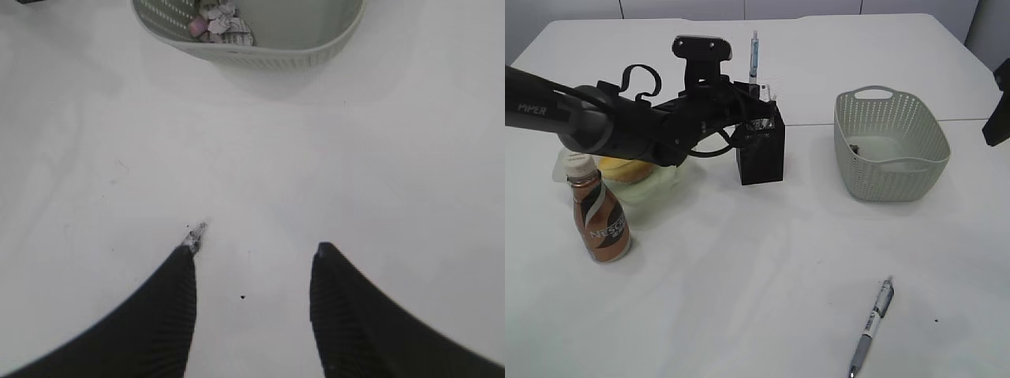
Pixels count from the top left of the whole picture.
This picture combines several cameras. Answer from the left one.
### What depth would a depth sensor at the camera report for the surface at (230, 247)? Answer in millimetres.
335 mm

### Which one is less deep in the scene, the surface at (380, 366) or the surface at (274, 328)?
the surface at (380, 366)

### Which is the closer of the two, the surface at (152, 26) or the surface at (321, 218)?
the surface at (152, 26)

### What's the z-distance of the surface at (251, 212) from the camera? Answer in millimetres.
331 mm

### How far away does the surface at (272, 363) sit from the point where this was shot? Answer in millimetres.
330 mm

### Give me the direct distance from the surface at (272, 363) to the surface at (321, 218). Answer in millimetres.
131 mm

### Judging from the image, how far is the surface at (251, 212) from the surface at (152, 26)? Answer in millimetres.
163 mm

